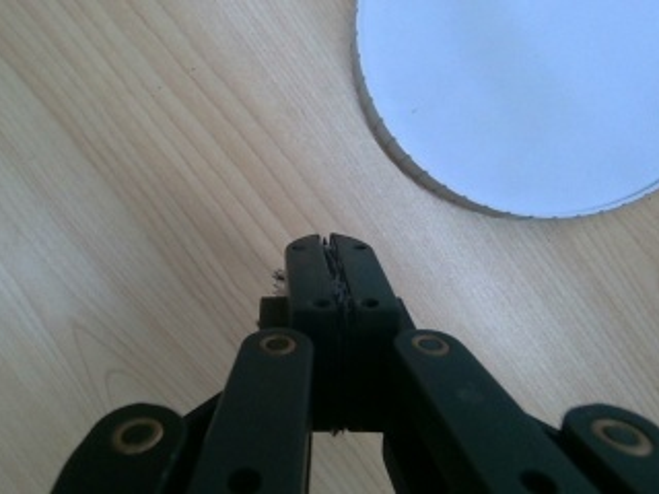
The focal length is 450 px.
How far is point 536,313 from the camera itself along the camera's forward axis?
0.717 ft

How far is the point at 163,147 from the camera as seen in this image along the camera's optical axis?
207 mm

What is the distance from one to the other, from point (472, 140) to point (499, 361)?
0.10m

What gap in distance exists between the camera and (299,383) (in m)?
0.06

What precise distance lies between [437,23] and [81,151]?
0.17 m

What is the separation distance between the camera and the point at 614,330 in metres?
0.22

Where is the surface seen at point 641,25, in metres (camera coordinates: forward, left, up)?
(0.207, -0.134, 0.096)

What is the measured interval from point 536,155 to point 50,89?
228mm

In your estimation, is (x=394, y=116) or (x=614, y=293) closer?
(x=394, y=116)

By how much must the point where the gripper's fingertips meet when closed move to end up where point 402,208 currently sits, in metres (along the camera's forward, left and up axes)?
(0.101, -0.036, 0.026)

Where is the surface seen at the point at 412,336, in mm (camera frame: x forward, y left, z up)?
(78, -14, -15)

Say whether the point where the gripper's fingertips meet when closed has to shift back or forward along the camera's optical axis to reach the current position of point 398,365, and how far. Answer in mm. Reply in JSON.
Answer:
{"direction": "back", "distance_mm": 40}

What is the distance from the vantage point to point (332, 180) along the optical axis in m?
0.21

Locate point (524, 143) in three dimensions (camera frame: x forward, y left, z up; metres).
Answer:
(0.205, -0.085, 0.046)

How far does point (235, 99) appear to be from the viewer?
0.684 feet

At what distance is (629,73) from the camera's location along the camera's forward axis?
207 mm

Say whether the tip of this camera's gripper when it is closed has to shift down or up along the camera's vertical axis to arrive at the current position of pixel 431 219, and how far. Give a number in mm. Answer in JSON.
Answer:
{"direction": "up", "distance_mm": 22}

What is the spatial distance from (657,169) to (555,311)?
75 mm

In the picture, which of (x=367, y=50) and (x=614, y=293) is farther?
(x=614, y=293)

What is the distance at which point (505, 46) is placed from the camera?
0.670 ft

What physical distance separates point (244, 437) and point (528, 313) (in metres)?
0.20

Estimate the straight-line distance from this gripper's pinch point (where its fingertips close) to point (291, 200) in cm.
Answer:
10.4

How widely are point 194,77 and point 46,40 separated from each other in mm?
75

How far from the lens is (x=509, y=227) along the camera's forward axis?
8.54 inches
